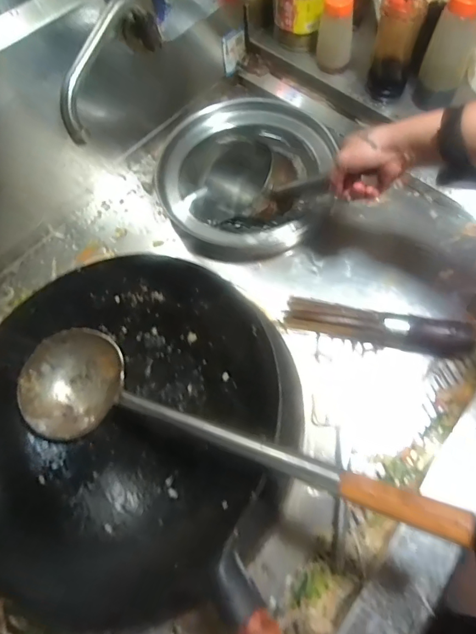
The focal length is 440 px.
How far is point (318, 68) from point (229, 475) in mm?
693

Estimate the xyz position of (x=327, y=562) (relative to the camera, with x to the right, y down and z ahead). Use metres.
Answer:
(0.112, 0.288, 0.581)

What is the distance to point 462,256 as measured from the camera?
0.682 meters

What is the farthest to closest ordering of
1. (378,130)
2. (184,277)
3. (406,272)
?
(406,272), (184,277), (378,130)

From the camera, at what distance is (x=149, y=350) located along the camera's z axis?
64.5cm

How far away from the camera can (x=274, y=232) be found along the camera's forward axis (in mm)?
688

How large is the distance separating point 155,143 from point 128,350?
1.354 ft

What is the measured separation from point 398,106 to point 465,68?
0.133 metres

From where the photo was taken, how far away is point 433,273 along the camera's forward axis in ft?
2.230

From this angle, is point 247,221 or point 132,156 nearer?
point 247,221

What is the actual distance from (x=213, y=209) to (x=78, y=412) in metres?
0.353

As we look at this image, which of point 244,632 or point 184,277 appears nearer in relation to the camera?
point 244,632

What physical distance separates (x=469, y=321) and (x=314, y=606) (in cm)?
42.2

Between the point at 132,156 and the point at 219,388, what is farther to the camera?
the point at 132,156

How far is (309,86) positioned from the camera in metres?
0.782

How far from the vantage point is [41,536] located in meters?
0.510

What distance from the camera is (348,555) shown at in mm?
582

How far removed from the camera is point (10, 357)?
605 mm

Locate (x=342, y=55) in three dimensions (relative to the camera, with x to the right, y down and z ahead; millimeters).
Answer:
(190, -482, 721)

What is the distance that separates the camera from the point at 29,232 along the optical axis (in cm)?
76.4

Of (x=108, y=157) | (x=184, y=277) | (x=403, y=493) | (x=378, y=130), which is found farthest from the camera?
(x=108, y=157)

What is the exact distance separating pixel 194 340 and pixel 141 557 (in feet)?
0.788

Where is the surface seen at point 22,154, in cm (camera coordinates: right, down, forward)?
(-35.1, -27.1, 73.4)
